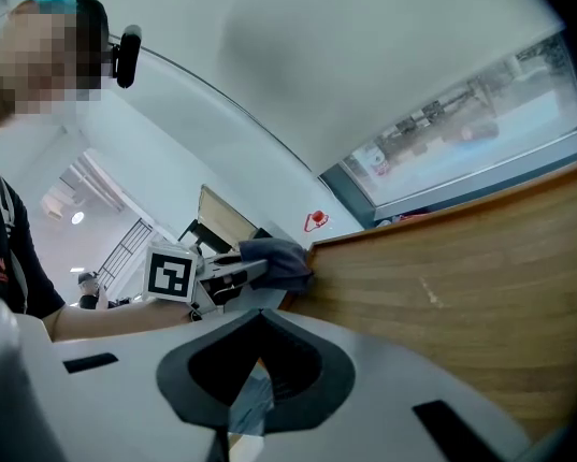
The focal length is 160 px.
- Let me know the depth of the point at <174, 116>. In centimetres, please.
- Around 32.5 cm
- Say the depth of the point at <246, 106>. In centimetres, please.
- Around 40.1 cm
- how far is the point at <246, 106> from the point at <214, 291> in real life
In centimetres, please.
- Around 49.8 cm
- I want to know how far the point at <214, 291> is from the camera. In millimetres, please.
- Around 211 mm
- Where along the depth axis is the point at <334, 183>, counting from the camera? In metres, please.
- Around 0.558 m
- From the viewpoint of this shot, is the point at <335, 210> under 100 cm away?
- Yes
